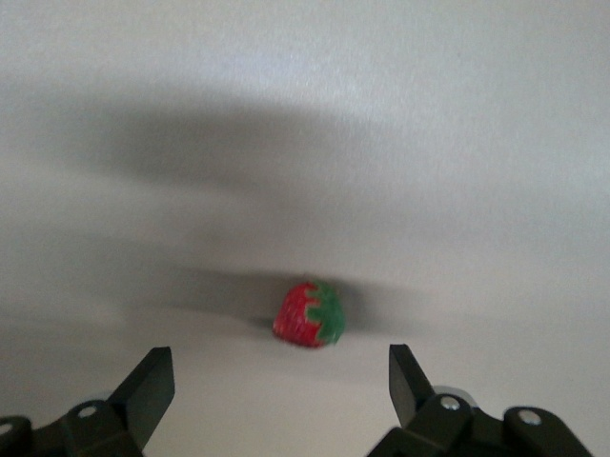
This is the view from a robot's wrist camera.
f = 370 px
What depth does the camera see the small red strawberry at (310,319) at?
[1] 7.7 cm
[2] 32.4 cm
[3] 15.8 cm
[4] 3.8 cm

3

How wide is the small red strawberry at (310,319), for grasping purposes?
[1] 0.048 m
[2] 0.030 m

2

